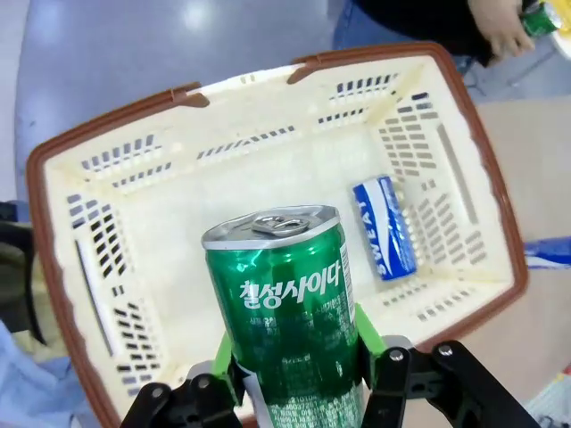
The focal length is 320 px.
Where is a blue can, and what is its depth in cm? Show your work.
Position in the image: (381, 216)
Endpoints: (370, 180), (400, 277)
Apparent span = sqrt((400 - 370)^2 + (277 - 180)^2) = 102 px
Real span: about 12.8 cm
Distance from the camera = focal length * real span / apparent span = 320 * 12.8 / 102 = 40.2 cm
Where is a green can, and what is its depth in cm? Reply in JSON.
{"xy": [278, 262], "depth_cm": 9.3}
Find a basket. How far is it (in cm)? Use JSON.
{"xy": [128, 187], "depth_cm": 36.3}
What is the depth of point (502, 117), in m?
0.504
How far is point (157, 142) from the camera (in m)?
0.279
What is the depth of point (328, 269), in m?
0.098
